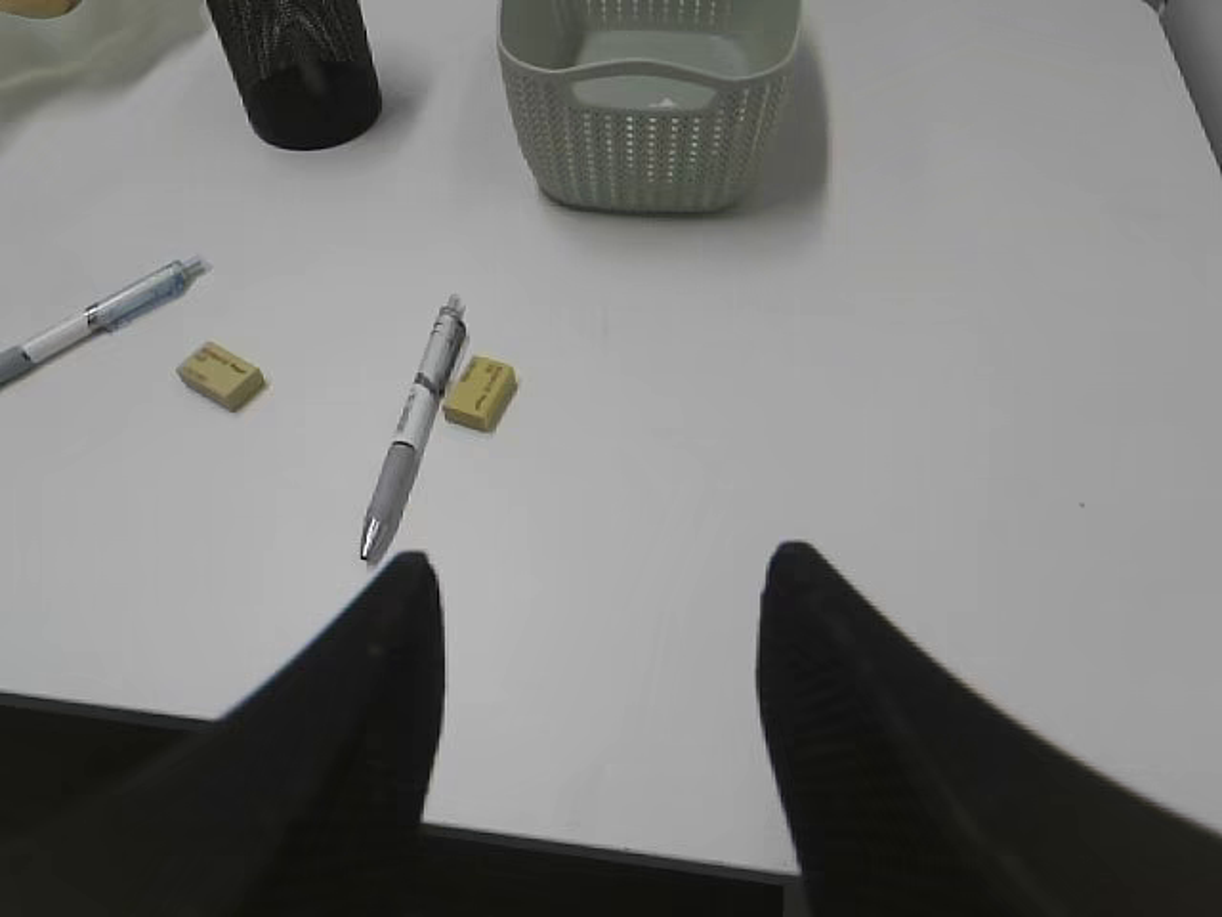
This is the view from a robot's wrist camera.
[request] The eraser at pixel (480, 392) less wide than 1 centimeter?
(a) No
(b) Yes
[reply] (a)
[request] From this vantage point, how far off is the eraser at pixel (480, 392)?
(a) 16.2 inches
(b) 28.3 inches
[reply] (a)
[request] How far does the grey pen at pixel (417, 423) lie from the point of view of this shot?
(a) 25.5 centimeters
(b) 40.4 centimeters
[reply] (b)
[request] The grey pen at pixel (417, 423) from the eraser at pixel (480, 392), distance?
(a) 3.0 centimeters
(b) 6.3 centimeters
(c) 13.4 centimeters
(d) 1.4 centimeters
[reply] (a)
